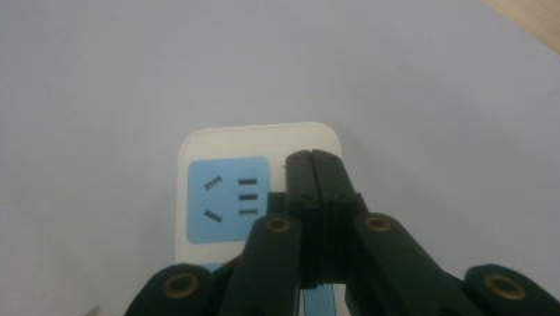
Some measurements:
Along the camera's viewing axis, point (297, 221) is 7.6 cm out.
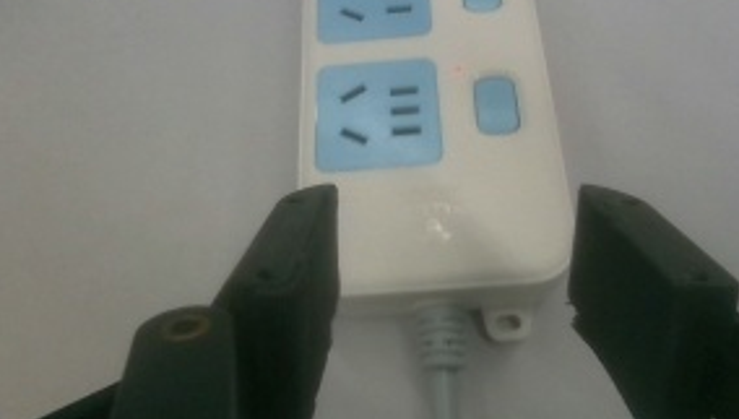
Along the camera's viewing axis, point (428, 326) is 14.5 cm out.
